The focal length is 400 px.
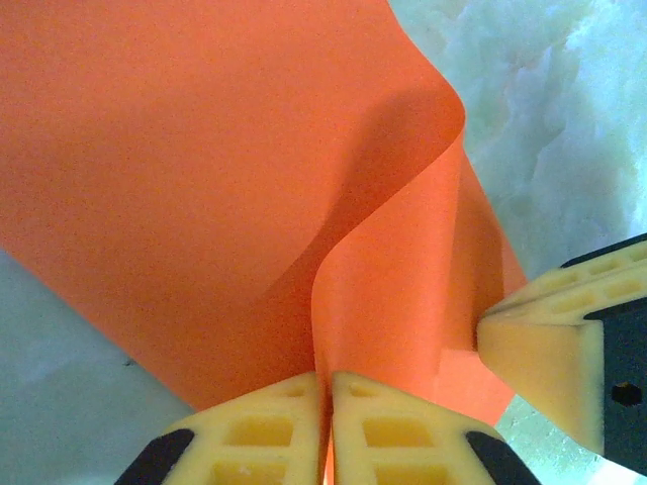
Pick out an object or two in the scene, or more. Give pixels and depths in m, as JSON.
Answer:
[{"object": "paper", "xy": [202, 182], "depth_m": 0.081}]

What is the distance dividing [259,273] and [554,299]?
8.3 cm

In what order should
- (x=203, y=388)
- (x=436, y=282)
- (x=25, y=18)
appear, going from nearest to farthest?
(x=25, y=18)
(x=203, y=388)
(x=436, y=282)

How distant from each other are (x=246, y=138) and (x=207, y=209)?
0.056ft

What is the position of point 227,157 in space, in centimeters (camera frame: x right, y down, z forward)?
(-2.0, -1.8, 8.3)

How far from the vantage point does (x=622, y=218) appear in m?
0.170

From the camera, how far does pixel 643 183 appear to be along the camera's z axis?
177 mm

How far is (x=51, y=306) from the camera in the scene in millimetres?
70

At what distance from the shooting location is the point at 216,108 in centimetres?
8.1

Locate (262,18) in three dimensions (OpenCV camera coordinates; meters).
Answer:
(-0.013, -0.047, 0.084)

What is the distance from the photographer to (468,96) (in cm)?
11.7

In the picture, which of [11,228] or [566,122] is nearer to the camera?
[11,228]

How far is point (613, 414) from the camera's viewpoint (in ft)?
0.305

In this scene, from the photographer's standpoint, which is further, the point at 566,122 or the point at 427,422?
the point at 566,122

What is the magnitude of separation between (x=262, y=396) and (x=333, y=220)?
0.043m

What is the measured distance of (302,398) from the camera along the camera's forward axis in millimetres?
76

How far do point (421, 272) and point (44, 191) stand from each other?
87 mm

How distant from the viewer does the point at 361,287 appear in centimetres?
10.1
